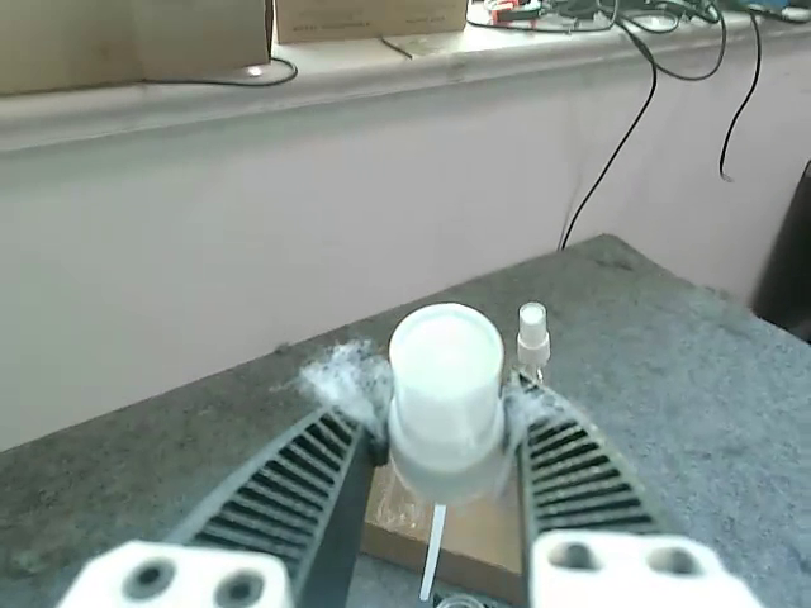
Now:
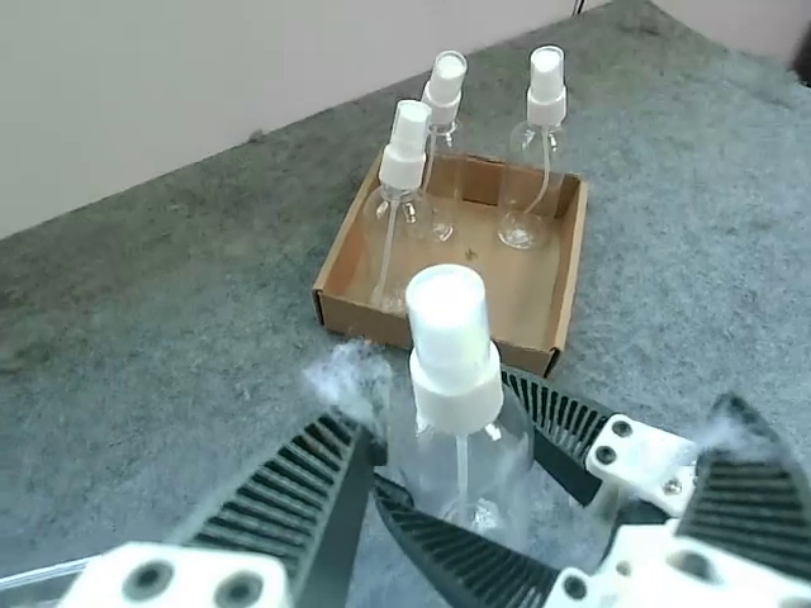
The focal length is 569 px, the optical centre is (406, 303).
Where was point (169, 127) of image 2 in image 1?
[209, 341]
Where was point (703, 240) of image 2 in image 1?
[682, 464]
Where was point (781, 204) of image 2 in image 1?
[750, 431]
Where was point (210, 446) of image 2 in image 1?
out of view
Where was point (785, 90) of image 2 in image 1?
[744, 323]
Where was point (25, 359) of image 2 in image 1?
[49, 562]
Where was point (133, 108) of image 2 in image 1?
[182, 327]
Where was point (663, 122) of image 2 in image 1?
[639, 348]
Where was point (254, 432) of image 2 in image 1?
out of view
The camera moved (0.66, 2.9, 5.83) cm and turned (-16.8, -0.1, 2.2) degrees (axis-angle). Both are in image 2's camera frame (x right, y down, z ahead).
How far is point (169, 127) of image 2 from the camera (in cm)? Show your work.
In image 1: (209, 341)
Lens distortion: small
Corrected for the turn = (209, 341) rotated by (16.8, 0.1, -2.2) degrees = (204, 180)
Disparity in y = 180 − 127 = 53 px
Pixels from centre = 180 − 303 = -123 px
Depth = (focal length × move down − pixels from centre × move ahead) / disparity = (569 × 2.9 − (-123) × 5.83) / 53 = (1650.1 − (-717.09)) / 53 = 2367.19 / 53 = 44.7 cm
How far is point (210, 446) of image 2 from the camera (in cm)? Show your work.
In image 1: out of view, so can't triangulate
Depth by eye ≈ 33.5 cm
